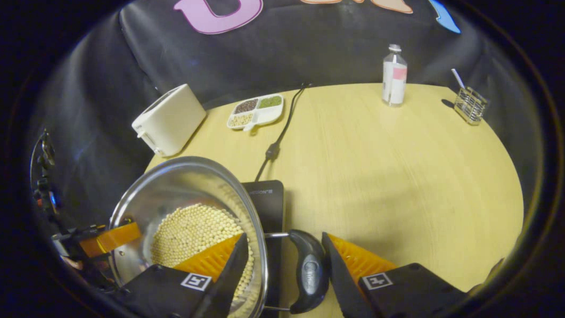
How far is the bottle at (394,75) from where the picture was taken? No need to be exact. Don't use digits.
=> thirty centimetres
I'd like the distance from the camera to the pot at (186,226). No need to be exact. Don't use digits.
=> twenty centimetres
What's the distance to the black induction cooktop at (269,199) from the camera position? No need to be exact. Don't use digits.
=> twenty-one centimetres
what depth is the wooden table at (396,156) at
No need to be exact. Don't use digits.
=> twenty-seven centimetres
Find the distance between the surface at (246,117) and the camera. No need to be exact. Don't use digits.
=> forty-five centimetres
